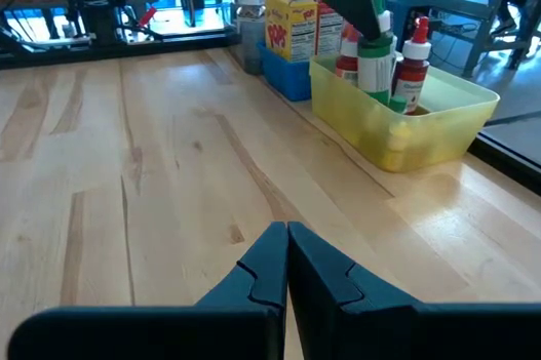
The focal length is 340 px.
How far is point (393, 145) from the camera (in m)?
0.314
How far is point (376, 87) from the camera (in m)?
0.369
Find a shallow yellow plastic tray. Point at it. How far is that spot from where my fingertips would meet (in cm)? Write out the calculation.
Where the fingertips would meet: at (293, 241), depth ≈ 10.9 cm
Shallow yellow plastic tray: at (404, 143), depth ≈ 31.0 cm
Ahead = object depth - fingertip depth = 31.0 - 10.9 = 20.1 cm
Right of the fingertips ≈ 12.3 cm
Down from the fingertips ≈ -5.7 cm
Distance = √(ahead² + right² + down²) = √(20.1² + 12.3² + (-5.7)²) = 24.2 cm
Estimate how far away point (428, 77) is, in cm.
39.6
